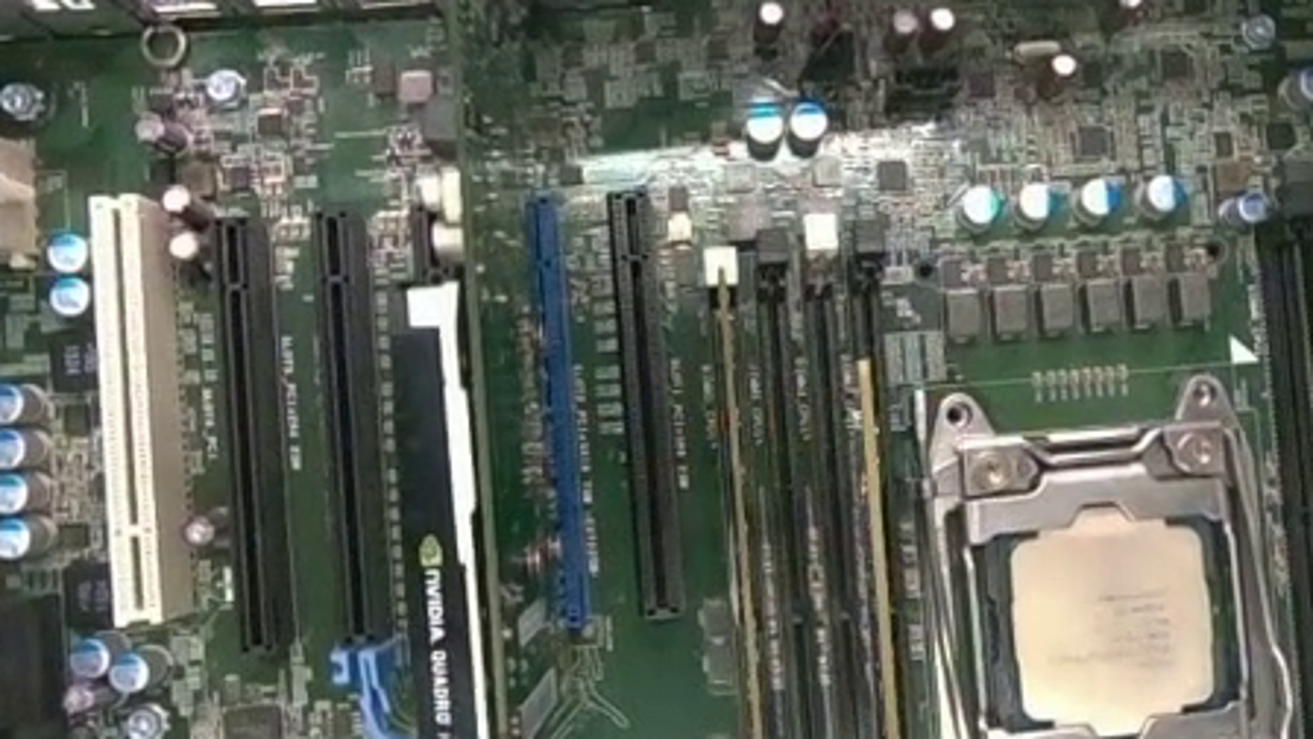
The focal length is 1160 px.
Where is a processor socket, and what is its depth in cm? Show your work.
Location: (1103, 623)
Opposite edges: (930, 627), (1266, 603)
Size in the image = √((1266 − 930)² + (627 − 603)²) = 337 px
Physical size ≈ 7.5 cm
Depth = focal length × physical size / size in the image = 1160 × 7.5 / 337 = 25.8 cm
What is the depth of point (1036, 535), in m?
0.251
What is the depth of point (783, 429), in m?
0.252
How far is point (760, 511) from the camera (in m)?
0.251
